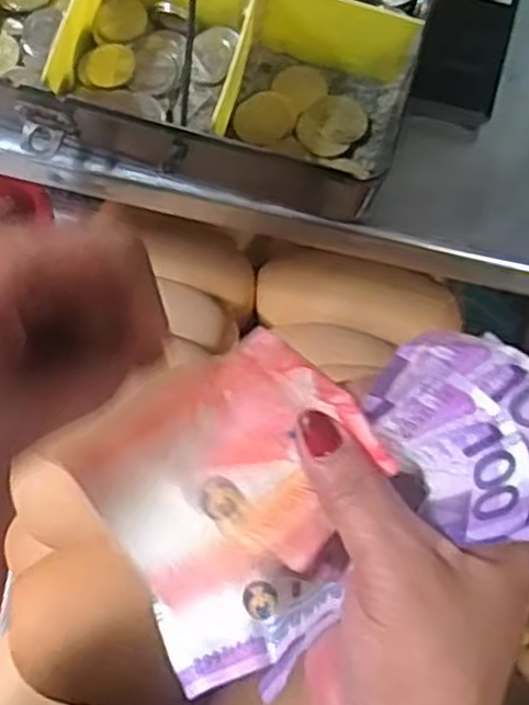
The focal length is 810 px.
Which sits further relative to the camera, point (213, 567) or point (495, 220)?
point (495, 220)

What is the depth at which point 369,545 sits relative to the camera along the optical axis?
250 millimetres

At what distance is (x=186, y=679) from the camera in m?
0.306

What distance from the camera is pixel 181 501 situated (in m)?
0.263

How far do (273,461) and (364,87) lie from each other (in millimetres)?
200

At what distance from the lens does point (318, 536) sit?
0.898ft

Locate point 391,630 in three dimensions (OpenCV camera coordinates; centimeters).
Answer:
(3.5, 7.8, 24.5)

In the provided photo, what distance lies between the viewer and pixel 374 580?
0.812 ft

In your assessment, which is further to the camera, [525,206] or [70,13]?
[525,206]

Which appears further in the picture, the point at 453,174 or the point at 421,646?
the point at 453,174

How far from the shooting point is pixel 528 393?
253 mm

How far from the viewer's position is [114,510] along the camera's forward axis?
0.867 feet

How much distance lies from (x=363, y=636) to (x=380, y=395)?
7.0 centimetres

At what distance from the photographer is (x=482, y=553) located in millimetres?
254

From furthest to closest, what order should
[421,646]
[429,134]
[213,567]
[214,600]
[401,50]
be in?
1. [429,134]
2. [401,50]
3. [214,600]
4. [213,567]
5. [421,646]

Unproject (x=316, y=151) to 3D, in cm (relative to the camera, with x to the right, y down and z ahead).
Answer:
(2.4, -9.3, 37.0)

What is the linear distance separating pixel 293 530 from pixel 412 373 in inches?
2.53

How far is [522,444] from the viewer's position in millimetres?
258

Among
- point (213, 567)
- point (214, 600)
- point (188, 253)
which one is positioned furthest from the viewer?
point (188, 253)

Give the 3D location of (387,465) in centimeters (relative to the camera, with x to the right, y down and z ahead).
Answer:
(3.9, 3.5, 27.2)

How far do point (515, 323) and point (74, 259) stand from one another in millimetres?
534

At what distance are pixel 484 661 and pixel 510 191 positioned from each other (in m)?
0.233

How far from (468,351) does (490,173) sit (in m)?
0.179
